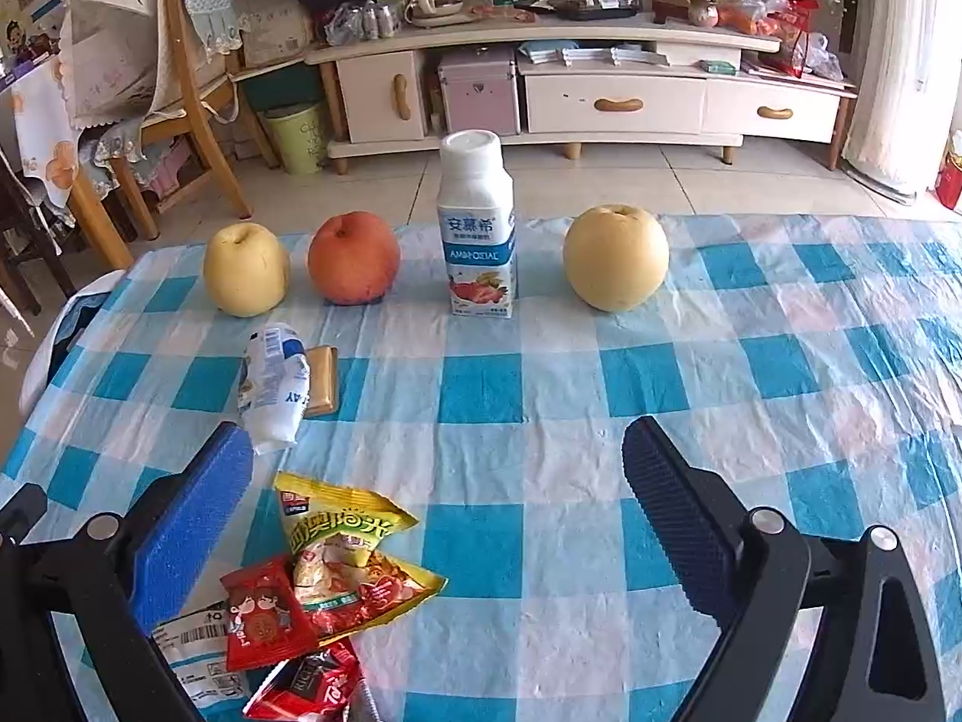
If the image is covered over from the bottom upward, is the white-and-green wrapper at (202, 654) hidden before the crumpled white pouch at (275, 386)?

Yes

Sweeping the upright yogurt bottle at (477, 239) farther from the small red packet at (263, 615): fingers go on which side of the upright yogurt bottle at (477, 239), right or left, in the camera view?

Left

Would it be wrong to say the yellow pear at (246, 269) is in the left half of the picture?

No

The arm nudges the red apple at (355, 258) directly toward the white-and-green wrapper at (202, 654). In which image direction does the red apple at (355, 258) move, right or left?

Left

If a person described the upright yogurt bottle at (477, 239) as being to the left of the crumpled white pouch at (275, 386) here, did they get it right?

No

